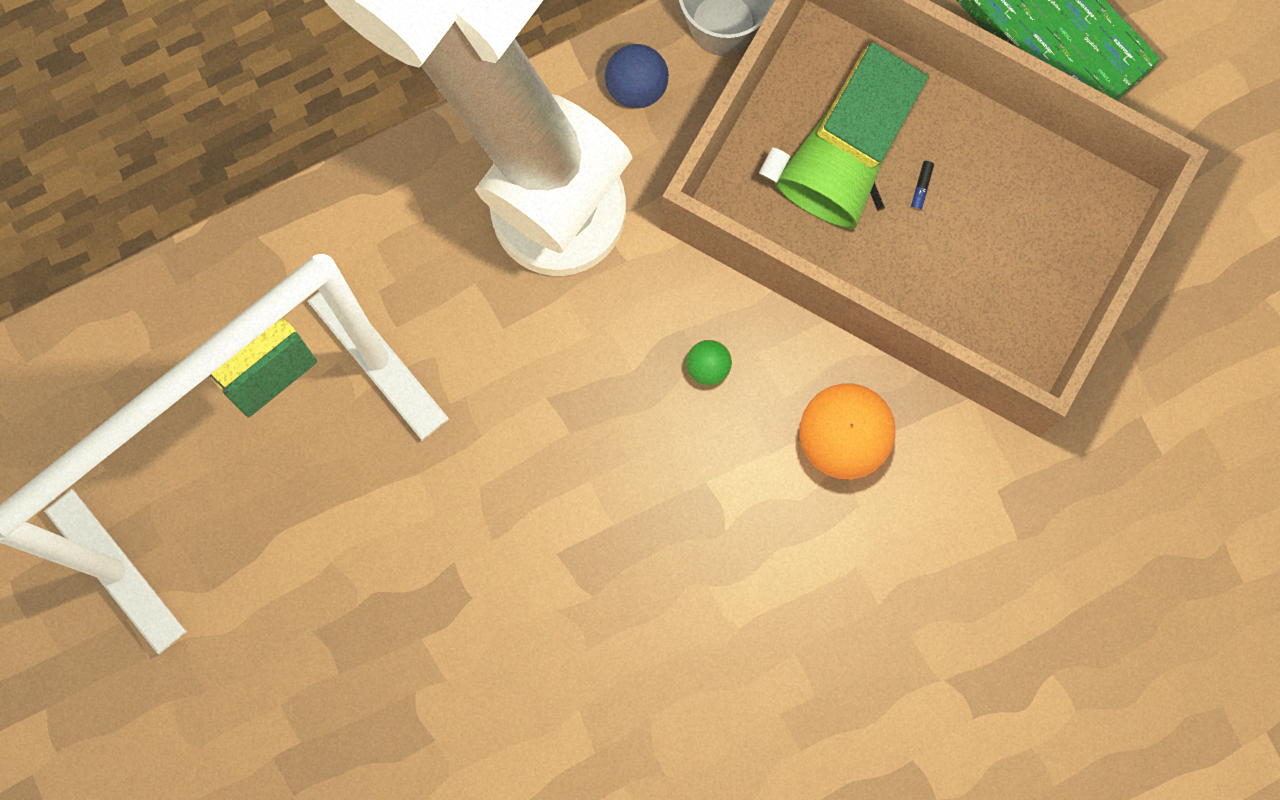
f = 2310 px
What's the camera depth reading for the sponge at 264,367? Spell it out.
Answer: One hundred seventy-seven centimetres.
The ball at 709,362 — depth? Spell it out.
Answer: One hundred ninety-nine centimetres.
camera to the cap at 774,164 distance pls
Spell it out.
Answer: One hundred ninety-eight centimetres.
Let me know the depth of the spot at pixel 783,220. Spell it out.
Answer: Two hundred four centimetres.
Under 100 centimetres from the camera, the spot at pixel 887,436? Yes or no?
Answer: No.
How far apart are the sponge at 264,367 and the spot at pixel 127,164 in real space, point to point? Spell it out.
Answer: One hundred thirty-four centimetres.
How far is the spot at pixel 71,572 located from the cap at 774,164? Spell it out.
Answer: Seventy centimetres.
